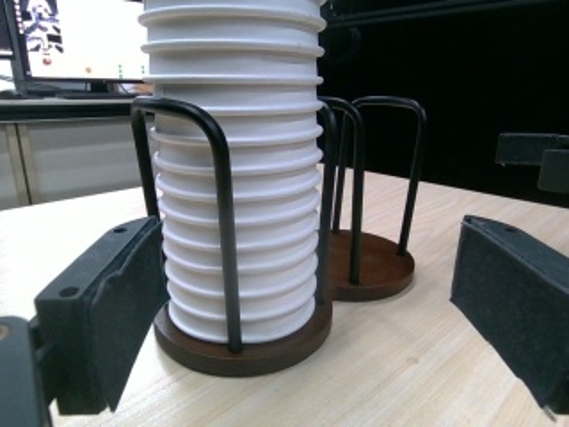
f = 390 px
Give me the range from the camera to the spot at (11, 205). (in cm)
Somewhere near 130.1 centimeters.
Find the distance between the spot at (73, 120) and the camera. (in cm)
It's roughly 137.5 centimeters from the lens.
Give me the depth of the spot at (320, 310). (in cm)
Maybe 22.9 centimeters.
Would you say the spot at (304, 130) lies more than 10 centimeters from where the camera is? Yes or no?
Yes
